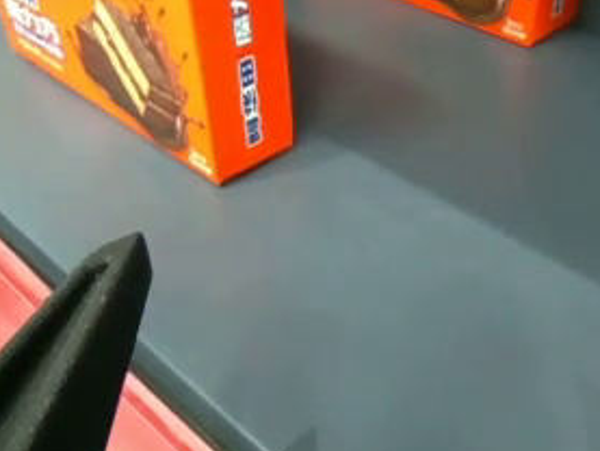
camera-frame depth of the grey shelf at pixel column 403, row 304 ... 25 cm
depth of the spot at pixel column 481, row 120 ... 34 cm
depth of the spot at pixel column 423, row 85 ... 37 cm
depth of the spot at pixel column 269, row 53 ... 29 cm
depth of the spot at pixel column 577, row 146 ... 32 cm
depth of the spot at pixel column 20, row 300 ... 28 cm
